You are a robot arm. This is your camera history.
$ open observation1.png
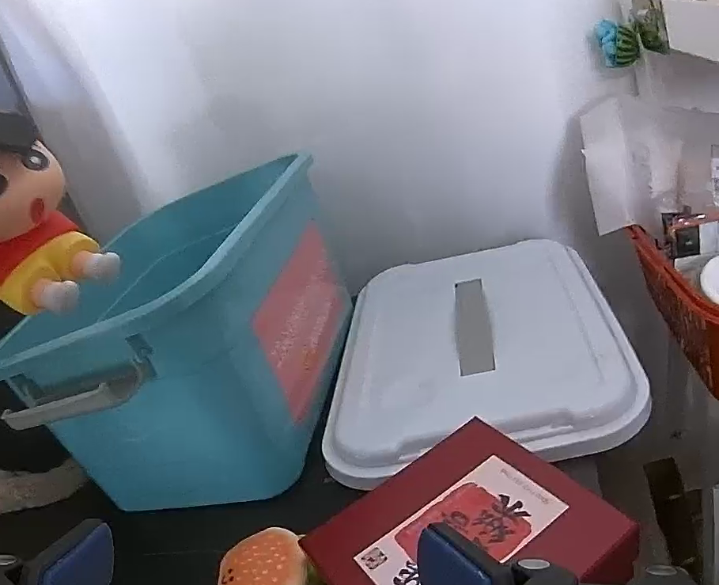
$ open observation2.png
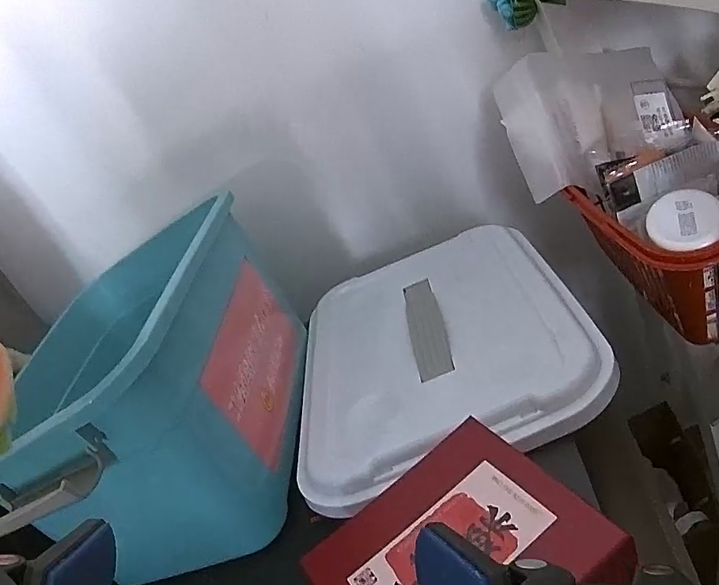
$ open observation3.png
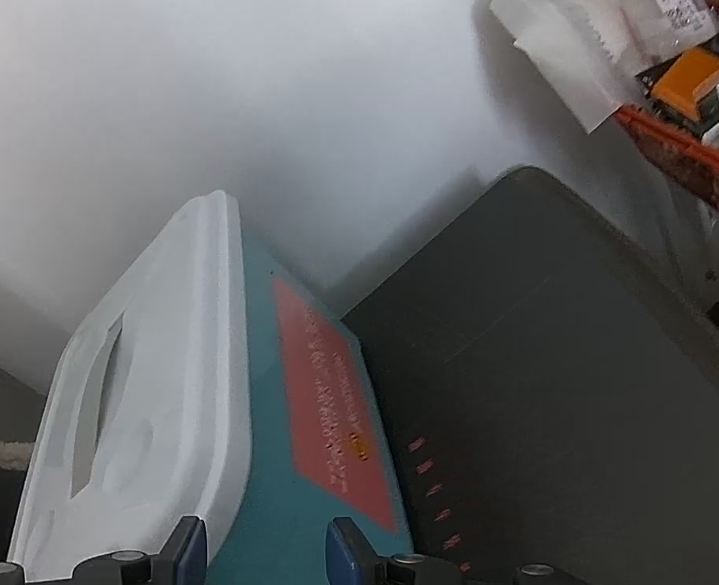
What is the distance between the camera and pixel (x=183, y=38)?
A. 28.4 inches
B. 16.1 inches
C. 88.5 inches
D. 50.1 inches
B.
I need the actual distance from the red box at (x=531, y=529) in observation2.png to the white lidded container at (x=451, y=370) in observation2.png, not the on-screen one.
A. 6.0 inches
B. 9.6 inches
A.
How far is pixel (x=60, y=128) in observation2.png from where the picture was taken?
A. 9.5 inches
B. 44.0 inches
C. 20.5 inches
C.
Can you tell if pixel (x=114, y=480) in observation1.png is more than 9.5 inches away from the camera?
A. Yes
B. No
A.
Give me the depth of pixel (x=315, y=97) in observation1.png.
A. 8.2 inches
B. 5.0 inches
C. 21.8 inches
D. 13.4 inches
C.
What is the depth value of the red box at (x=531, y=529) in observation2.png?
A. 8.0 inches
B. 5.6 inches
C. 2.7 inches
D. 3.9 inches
A.
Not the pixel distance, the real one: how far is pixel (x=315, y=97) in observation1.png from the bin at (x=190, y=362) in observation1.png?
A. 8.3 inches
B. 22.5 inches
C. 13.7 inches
C.
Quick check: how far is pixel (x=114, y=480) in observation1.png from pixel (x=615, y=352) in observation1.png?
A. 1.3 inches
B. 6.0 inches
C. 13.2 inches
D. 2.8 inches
C.
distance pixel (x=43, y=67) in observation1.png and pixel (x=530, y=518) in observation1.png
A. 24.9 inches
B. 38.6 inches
A.
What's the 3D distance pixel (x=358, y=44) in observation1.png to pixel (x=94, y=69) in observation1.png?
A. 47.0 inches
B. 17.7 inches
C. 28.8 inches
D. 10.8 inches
D.
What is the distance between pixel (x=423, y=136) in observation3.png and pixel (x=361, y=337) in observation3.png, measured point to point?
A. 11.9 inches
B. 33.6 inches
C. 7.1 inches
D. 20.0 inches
C.
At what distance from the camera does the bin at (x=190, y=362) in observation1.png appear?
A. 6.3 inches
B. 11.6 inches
B.
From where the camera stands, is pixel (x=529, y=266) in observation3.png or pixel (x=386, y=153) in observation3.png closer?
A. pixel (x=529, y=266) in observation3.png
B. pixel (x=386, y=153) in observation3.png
A.
